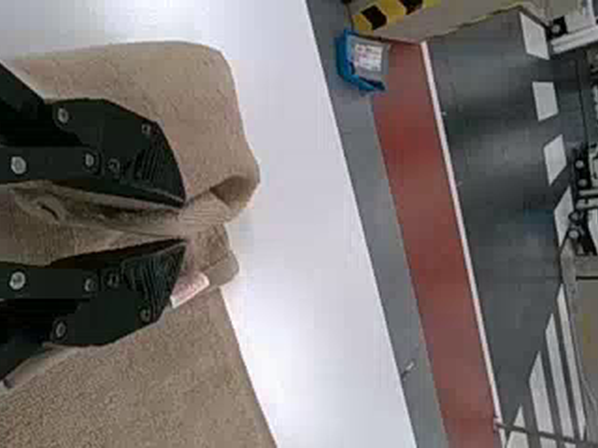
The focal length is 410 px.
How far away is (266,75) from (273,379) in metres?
0.259

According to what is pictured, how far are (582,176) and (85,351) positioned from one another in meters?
9.612

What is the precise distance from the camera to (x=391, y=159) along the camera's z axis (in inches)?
88.81

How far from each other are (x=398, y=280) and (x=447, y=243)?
0.746 meters

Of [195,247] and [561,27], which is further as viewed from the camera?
[561,27]

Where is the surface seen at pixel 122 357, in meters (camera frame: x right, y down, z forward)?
(-0.101, 0.077, 0.238)

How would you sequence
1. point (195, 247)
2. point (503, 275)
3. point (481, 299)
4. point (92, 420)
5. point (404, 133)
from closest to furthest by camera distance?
point (92, 420) < point (195, 247) < point (404, 133) < point (481, 299) < point (503, 275)

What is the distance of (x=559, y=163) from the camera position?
646.4cm

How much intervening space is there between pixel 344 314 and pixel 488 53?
4.428 m

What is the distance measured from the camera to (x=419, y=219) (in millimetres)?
2462

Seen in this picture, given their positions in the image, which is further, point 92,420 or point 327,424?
point 327,424

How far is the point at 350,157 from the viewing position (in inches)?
76.54

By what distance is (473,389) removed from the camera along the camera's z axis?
2.823 metres

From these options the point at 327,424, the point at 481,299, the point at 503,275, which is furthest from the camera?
the point at 503,275

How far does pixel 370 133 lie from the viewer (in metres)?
2.109

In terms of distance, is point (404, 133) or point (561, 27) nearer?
point (404, 133)

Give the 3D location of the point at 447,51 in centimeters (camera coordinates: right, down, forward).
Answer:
(117.1, -136.1, 310.2)

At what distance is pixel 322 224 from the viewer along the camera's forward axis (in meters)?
0.394

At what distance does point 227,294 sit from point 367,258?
0.190m

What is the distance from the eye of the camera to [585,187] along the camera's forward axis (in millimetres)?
7691

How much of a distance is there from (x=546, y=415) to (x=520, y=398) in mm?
952

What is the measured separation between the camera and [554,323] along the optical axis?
486.8cm

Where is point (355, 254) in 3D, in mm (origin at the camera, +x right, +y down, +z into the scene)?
(62, 33, 431)
